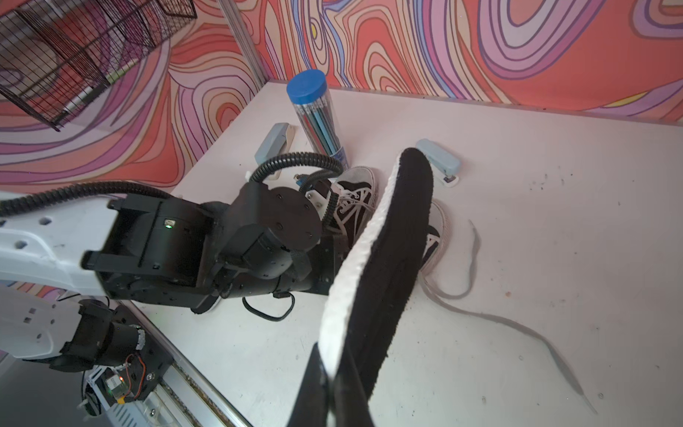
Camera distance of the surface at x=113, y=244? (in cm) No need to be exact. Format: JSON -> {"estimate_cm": 18}
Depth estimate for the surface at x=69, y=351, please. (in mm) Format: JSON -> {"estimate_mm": 342}
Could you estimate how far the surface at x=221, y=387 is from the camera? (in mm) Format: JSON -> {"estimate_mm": 389}
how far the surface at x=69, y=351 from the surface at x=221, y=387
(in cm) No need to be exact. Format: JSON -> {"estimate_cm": 21}
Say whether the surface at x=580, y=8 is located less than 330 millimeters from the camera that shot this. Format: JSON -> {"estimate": false}
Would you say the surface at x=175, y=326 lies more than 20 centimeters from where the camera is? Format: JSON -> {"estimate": true}
